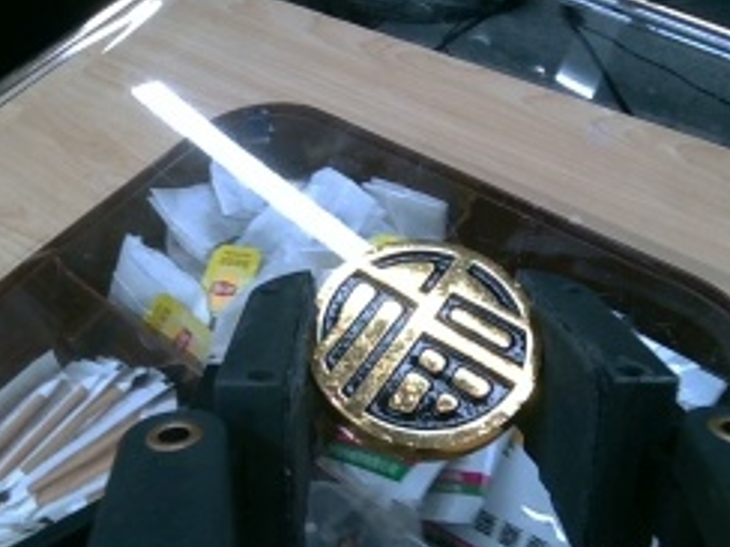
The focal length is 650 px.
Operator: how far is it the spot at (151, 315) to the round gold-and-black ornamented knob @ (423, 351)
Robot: 19.6 centimetres.
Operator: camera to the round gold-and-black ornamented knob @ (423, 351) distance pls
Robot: 9.1 centimetres.
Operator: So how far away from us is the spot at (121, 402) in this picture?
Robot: 24.3 centimetres.
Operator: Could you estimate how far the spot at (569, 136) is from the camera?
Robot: 36.9 centimetres.
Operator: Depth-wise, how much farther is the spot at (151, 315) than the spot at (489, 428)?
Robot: 17.9 centimetres.
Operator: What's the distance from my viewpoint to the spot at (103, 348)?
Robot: 27.1 centimetres.
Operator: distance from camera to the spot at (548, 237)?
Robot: 25.6 centimetres.
